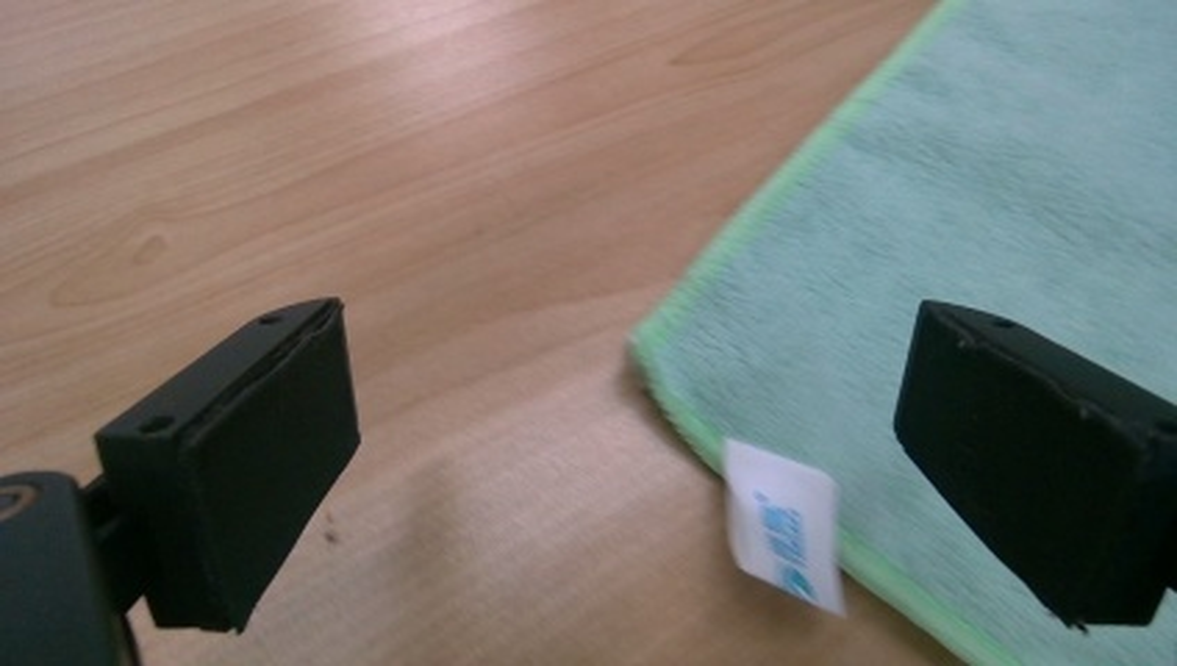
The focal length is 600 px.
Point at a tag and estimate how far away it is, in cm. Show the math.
Location: (781, 492)
Edges: (728, 529), (833, 524)
Apparent span = sqrt((833 - 728)^2 + (529 - 524)^2) = 105 px
Real span ≈ 2.2 cm
Distance = focal length * real span / apparent span = 600 * 2.2 / 105 = 12.6 cm
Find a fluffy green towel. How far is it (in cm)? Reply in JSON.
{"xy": [975, 192], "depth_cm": 16.7}
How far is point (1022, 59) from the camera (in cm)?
19.2
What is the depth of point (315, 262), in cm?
15.1
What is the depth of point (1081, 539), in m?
0.06
